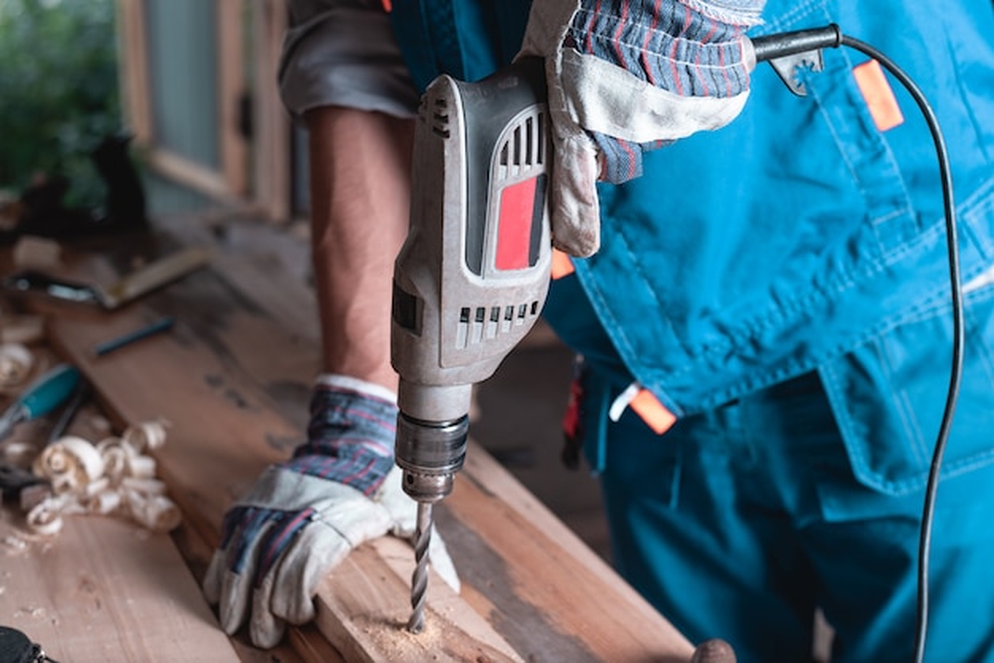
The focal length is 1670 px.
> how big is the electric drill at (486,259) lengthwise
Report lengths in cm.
38.1 centimeters
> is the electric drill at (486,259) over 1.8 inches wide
yes
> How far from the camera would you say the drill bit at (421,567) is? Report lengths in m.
1.018 meters
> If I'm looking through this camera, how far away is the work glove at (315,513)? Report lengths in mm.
1085 millimeters
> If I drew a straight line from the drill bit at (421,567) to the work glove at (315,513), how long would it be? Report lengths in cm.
10.2 centimeters
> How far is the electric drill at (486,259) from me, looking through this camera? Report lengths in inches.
36.3 inches
